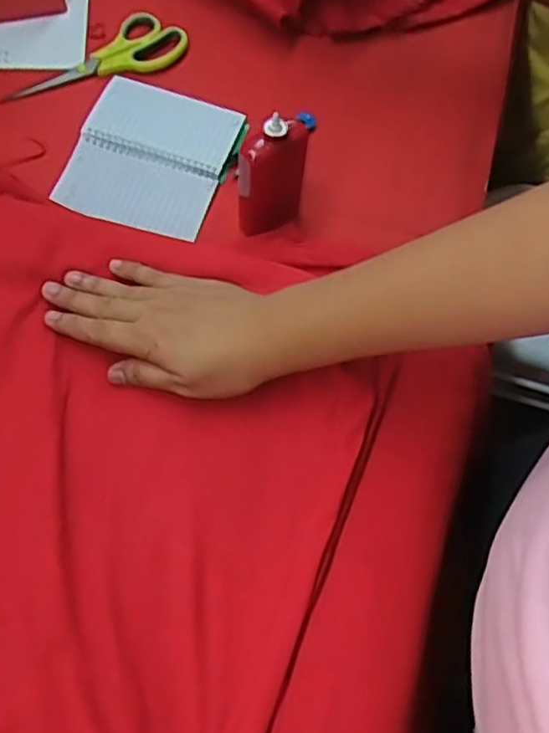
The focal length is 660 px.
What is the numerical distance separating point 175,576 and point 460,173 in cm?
45.5

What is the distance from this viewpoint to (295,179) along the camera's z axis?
53.1 cm

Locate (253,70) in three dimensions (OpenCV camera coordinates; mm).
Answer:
(-20, -285, 638)

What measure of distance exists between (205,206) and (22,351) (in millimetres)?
210

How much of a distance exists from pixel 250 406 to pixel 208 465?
0.05 m

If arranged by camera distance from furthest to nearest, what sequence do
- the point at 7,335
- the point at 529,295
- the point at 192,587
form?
the point at 7,335
the point at 192,587
the point at 529,295

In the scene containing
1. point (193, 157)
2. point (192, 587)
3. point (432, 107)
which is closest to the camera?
point (192, 587)

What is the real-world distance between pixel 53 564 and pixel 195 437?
0.399ft

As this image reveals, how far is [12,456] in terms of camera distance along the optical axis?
45.1 centimetres

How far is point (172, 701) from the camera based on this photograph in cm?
39.7

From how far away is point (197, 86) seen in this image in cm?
64.2

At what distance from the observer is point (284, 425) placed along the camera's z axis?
1.528 feet

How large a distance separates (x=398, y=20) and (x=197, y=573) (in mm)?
590

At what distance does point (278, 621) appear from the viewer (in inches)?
16.79

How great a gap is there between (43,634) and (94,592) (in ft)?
0.12

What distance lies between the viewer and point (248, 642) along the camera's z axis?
420 millimetres

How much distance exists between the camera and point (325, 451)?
46.2 cm

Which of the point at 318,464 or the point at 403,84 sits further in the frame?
the point at 403,84

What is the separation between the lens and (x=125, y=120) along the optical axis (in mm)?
617

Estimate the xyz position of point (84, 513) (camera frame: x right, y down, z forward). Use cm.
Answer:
(-12.6, 9.8, 43.7)

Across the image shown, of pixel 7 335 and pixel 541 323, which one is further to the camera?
pixel 7 335

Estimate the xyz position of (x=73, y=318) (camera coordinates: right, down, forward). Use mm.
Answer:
(-152, -36, 498)
